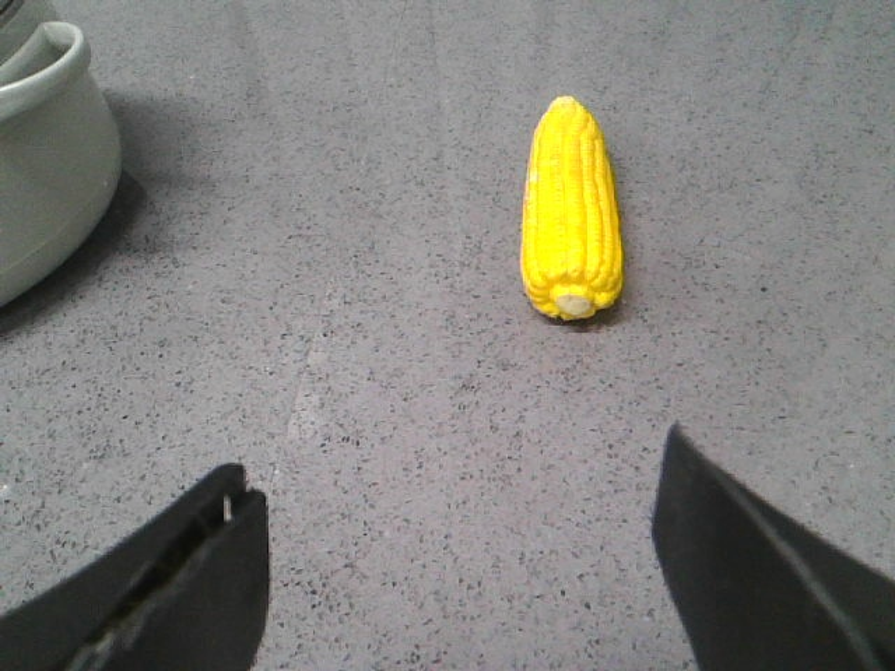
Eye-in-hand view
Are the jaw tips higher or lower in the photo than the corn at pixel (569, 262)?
lower
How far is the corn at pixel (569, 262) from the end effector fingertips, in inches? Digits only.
9.1
